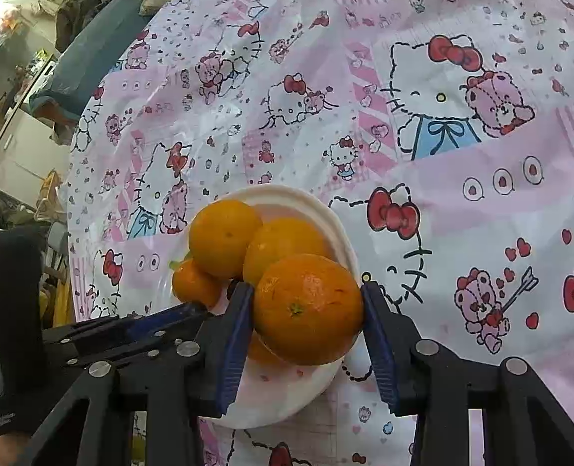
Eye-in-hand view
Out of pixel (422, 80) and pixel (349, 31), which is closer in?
pixel (422, 80)
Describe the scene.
A black gripper is holding an orange, round fruit above a pale plate with more fruit on it. The plate sits on a white and pink cloth printed with cartoon cats, bows and hearts. At the upper left, some dark objects and a patterned surface are visible beyond the cloth.
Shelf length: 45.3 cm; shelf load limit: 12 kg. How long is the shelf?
The shelf is 45.3 cm long.
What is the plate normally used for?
Holding or serving food
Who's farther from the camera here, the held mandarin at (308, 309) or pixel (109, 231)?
pixel (109, 231)
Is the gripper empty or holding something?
Holding
